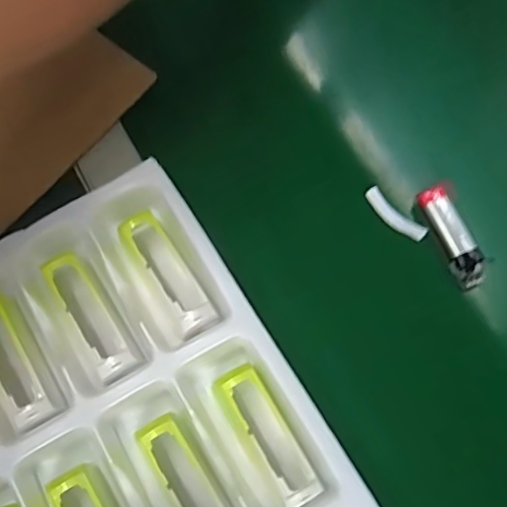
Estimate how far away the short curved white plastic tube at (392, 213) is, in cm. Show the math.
Edge pixels: (365, 191), (423, 239)
Real span ~ 4.9 cm
Span in pixels = sqrt((423 - 365)**2 + (239 - 191)**2) = 75 px
Focal length ~ 560 px
Depth = focal length * real span / span in pixels = 560 * 4.9 / 75 = 36.6 cm
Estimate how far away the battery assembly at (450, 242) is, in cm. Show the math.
Edge pixels: (428, 188), (478, 284)
Real span ~ 6.9 cm
Span in pixels = sqrt((478 - 428)**2 + (284 - 188)**2) = 108 px
Depth = focal length * real span / span in pixels = 560 * 6.9 / 108 = 35.8 cm
